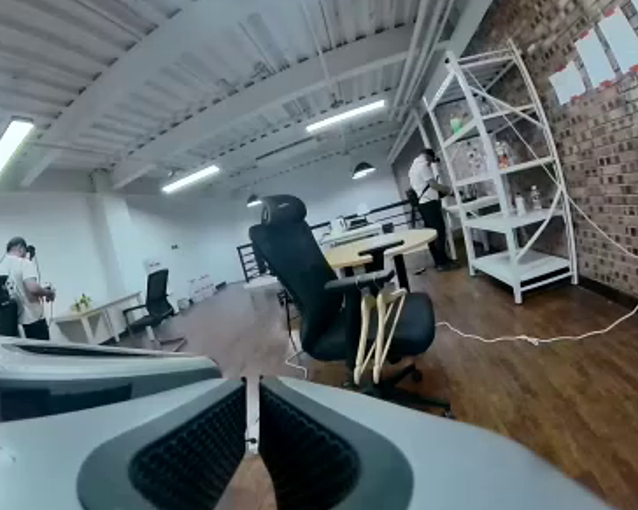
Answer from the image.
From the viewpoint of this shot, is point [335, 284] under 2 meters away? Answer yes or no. yes
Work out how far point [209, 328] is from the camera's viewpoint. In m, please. About 3.356 meters.
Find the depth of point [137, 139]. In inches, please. Maybe 120.5 inches.
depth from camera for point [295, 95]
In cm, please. Close to 299.0 centimeters.
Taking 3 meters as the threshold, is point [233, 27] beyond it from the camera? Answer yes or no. no
